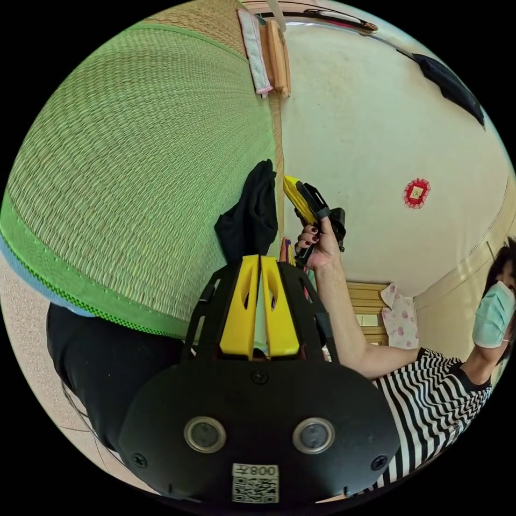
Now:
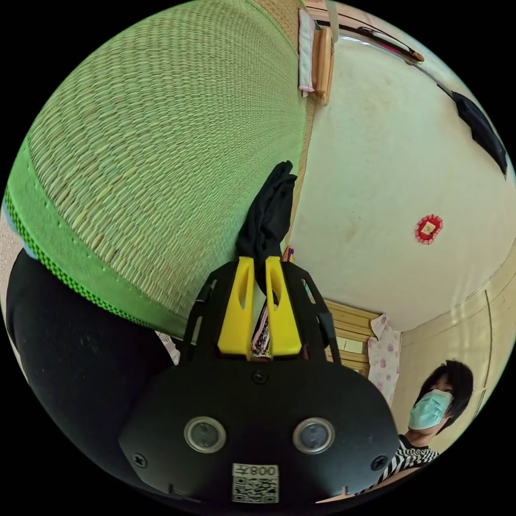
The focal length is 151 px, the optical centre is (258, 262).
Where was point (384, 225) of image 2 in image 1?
[371, 198]
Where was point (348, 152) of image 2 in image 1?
[321, 136]
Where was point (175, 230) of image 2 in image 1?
[183, 272]
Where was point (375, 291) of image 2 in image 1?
[378, 262]
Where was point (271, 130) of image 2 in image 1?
[237, 149]
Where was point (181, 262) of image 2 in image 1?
[192, 291]
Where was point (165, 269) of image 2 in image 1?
[183, 300]
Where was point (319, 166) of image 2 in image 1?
[296, 156]
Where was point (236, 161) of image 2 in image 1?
[212, 197]
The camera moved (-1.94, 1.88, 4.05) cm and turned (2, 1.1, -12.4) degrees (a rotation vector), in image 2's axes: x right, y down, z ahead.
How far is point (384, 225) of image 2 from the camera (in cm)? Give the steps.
Match in image 1: (371, 198)
Lens distortion: too large to triangulate
Depth by eye ≈ 87.2 cm
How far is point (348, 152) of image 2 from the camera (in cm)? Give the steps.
Match in image 1: (321, 136)
Lens distortion: too large to triangulate
Depth by eye ≈ 63.4 cm
